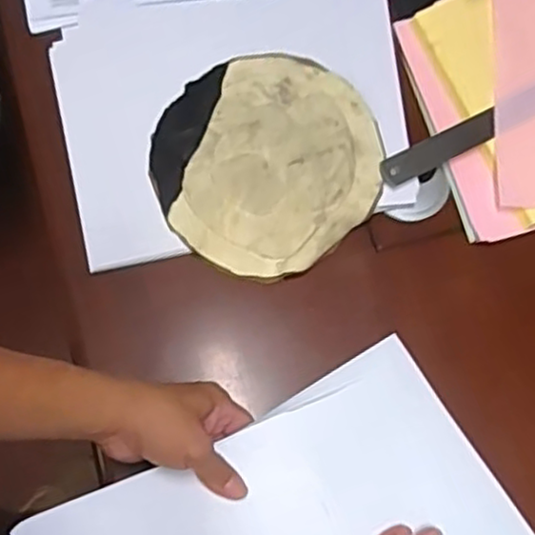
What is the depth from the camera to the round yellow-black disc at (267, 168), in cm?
59.0
